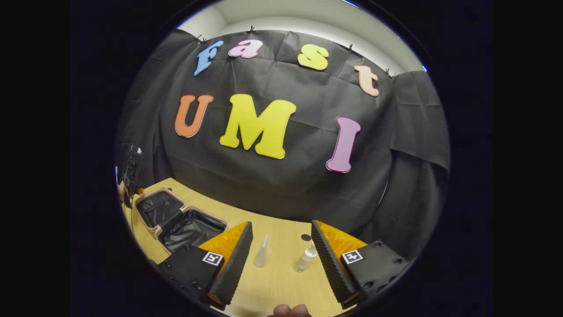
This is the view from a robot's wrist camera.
<question>Estimate the distance that separates the pump bottle at column 305, row 260 and point column 212, row 224. (in centimetres)</question>
<answer>~46.3 centimetres</answer>
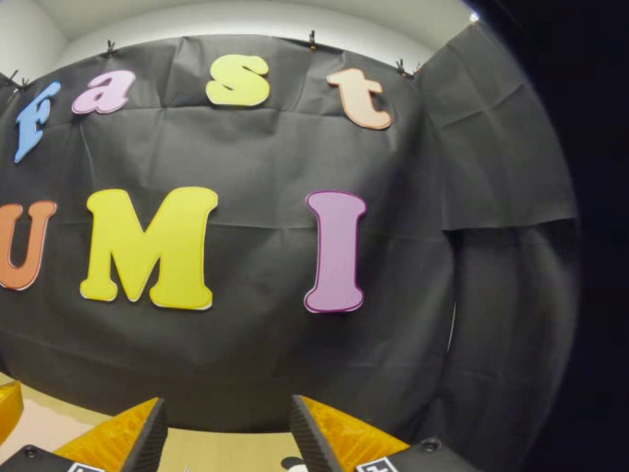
<question>Estimate the distance that separates point column 221, row 117 and point column 398, row 426. (in centimetres)</question>
<answer>~121.8 centimetres</answer>
